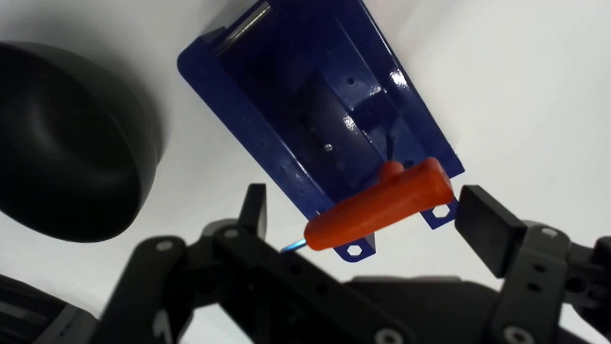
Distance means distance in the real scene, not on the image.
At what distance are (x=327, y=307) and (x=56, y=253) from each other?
1.531 feet

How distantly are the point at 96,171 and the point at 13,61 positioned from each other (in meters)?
0.112

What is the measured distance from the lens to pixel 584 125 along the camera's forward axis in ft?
0.899

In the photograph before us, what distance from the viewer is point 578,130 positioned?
27.6 cm

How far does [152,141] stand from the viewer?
0.963 feet

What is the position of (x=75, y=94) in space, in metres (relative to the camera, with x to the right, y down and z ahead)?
(-0.203, -0.069, 0.306)

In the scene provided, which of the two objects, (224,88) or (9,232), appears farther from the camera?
(9,232)

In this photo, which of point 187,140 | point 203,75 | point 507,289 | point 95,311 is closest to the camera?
point 507,289

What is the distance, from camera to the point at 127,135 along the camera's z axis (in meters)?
0.251

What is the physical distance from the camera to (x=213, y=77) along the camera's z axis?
0.750 feet

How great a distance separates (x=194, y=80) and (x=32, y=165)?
21.9 cm

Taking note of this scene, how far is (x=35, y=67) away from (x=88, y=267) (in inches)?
9.82

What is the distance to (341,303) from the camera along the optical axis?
0.075 m

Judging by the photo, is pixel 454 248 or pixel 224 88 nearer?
pixel 224 88

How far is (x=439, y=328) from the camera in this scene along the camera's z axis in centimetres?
7.7

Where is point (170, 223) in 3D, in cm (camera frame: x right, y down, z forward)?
(-14.8, 5.4, 37.8)

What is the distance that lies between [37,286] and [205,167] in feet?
1.020

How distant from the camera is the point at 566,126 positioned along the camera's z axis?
0.905 ft

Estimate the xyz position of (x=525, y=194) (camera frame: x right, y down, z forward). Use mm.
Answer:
(192, 19, 308)

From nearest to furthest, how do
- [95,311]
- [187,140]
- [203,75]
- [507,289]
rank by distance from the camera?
[507,289] → [203,75] → [187,140] → [95,311]

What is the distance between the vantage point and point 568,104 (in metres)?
0.267
